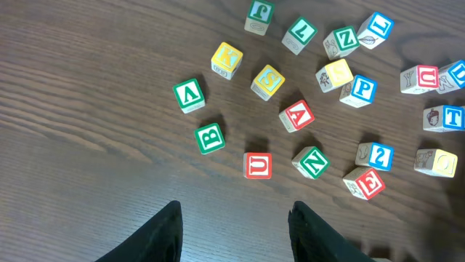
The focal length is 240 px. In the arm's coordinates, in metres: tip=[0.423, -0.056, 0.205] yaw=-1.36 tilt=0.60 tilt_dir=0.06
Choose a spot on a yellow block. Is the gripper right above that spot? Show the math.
Yellow block: pixel (270, 79)
Spot straight below the gripper: (216, 179)
Error right in the picture ≈ 0.063 m
Error up in the picture ≈ 0.124 m
Picture right, in the arm's axes = (cos(yaw), sin(yaw)) = (cos(-1.36), sin(-1.36)) = (0.209, -0.978)
Picture up, in the arm's axes = (-sin(yaw), cos(yaw)) = (0.978, 0.209)
Move = error right × picture right + error up × picture up = 0.063 × (0.209, -0.978) + 0.124 × (0.978, 0.209) = (0.134, -0.036) m
New position = tip + move = (0.423, -0.056) + (0.134, -0.036) = (0.557, -0.092) m
Length of the move = √(0.134² + (-0.036)²) = 0.139 m
Lined up (within 0.02 m)? 0.139 ≥ 0.02, so no
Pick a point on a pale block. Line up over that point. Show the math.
Pale block: pixel (418, 77)
Spot straight below the gripper: (216, 179)
Error right in the picture ≈ 0.263 m
Error up in the picture ≈ 0.135 m
Picture right, in the arm's axes = (cos(yaw), sin(yaw)) = (cos(-1.36), sin(-1.36)) = (0.209, -0.978)
Picture up, in the arm's axes = (-sin(yaw), cos(yaw)) = (0.978, 0.209)
Move = error right × picture right + error up × picture up = 0.263 × (0.209, -0.978) + 0.135 × (0.978, 0.209) = (0.187, -0.229) m
New position = tip + move = (0.423, -0.056) + (0.187, -0.229) = (0.610, -0.285) m
Length of the move = √(0.187² + (-0.229)²) = 0.296 m
Lined up already (within 0.02 m)? 0.296 ≥ 0.02, so no
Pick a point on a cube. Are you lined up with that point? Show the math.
Cube: pixel (227, 59)
Spot straight below the gripper: (216, 179)
Error right in the picture ≈ 0.009 m
Error up in the picture ≈ 0.148 m
Picture right, in the arm's axes = (cos(yaw), sin(yaw)) = (cos(-1.36), sin(-1.36)) = (0.209, -0.978)
Picture up, in the arm's axes = (-sin(yaw), cos(yaw)) = (0.978, 0.209)
Move = error right × picture right + error up × picture up = 0.009 × (0.209, -0.978) + 0.148 × (0.978, 0.209) = (0.147, 0.022) m
New position = tip + move = (0.423, -0.056) + (0.147, 0.022) = (0.570, -0.034) m
Length of the move = √(0.147² + 0.022²) = 0.149 m
Lined up (within 0.02 m)? 0.149 ≥ 0.02, so no
